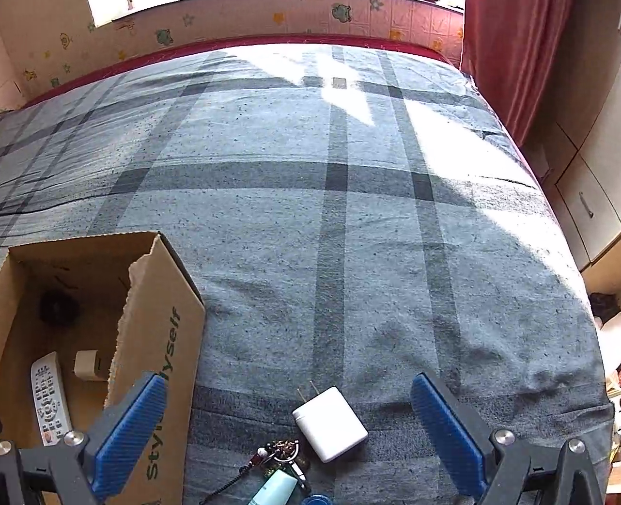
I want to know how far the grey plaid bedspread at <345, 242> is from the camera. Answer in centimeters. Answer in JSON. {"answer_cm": 32.5}
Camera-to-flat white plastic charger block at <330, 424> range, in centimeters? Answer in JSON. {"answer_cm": 20.1}
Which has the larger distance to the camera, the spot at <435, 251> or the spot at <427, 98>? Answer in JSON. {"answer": "spot at <427, 98>"}
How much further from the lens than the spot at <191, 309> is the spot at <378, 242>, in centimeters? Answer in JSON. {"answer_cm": 9.0}
